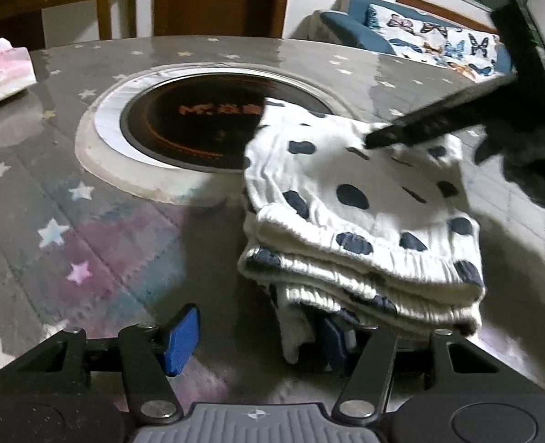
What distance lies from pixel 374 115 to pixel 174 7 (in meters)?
2.257

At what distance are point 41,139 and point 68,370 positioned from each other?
29.6 cm

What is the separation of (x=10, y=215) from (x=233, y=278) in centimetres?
17.6

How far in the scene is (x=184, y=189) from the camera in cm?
24.2

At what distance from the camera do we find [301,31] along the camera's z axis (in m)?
2.062

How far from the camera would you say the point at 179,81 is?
39.6cm

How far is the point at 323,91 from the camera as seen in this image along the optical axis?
0.425 m

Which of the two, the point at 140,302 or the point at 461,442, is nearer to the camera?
the point at 461,442

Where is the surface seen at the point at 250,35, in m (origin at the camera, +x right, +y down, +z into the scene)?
(-0.151, -1.380, 2.242)

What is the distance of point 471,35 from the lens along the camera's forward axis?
1.917 meters

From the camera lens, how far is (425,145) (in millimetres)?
246

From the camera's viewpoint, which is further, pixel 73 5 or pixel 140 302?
pixel 73 5

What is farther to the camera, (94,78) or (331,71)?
(331,71)

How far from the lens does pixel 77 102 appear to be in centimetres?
33.2

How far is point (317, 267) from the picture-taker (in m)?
0.135

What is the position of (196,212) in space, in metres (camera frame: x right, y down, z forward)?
(-0.051, -0.006, 0.225)

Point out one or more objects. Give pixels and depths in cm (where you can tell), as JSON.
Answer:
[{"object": "round black cooktop", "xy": [201, 128], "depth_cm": 31.4}, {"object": "polka-dot garment", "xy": [361, 224]}]
